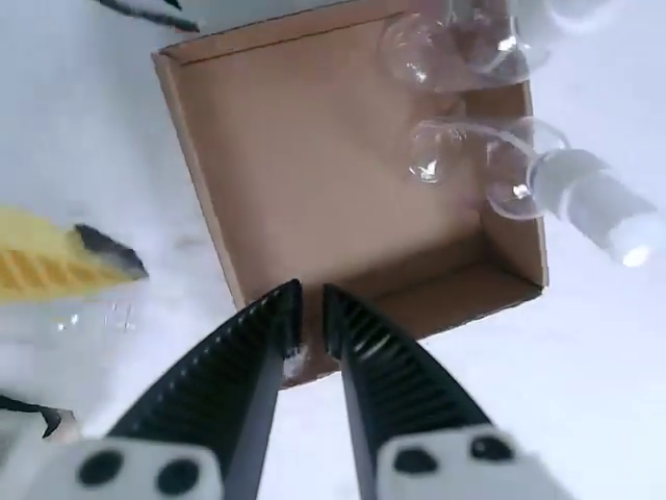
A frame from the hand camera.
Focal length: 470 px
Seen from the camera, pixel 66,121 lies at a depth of 23.2 centimeters.
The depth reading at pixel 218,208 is 26.4 centimeters.
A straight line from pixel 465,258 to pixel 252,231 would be 13.9 centimeters long.
